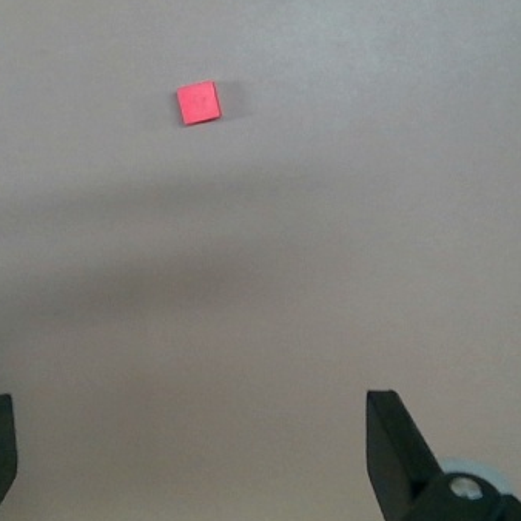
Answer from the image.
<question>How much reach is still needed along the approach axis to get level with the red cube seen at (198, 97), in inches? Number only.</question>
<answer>16.4</answer>
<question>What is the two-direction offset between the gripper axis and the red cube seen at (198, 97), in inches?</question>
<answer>left 0.6, up 3.8</answer>
